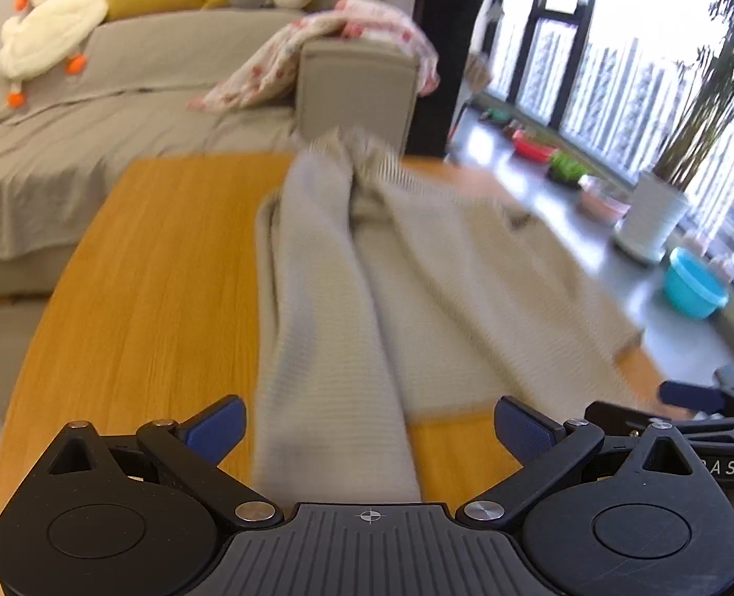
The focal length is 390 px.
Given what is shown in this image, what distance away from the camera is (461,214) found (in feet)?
1.211

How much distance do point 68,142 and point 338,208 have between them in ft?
2.614

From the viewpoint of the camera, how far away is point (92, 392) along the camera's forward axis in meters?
0.193

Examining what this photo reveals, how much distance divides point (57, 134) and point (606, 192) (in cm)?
238.7

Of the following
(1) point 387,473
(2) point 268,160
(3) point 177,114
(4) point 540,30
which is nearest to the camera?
(1) point 387,473

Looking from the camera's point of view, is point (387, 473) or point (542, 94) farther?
point (542, 94)

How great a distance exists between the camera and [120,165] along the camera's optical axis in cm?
63.7

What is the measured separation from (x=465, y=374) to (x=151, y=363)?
0.670ft

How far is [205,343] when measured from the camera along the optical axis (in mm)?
240

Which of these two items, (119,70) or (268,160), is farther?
(119,70)

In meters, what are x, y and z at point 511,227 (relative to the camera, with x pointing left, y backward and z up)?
(-0.152, -0.386, 0.075)

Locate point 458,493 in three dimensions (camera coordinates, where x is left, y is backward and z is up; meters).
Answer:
(-0.050, -0.189, -0.107)

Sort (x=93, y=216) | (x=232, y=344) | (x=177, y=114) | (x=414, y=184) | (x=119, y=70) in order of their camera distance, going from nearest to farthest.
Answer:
1. (x=232, y=344)
2. (x=414, y=184)
3. (x=93, y=216)
4. (x=177, y=114)
5. (x=119, y=70)

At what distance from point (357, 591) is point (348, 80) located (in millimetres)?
766

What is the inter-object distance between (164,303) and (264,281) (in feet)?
0.254

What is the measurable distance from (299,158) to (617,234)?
1812 mm

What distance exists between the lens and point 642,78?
5.259ft

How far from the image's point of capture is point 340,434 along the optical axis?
0.180m

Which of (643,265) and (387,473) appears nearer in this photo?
(387,473)

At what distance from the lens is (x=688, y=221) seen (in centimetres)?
145.9

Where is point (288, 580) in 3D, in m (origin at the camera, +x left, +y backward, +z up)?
(0.011, -0.044, -0.041)

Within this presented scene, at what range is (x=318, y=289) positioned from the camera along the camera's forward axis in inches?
9.40

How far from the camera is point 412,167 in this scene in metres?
0.505
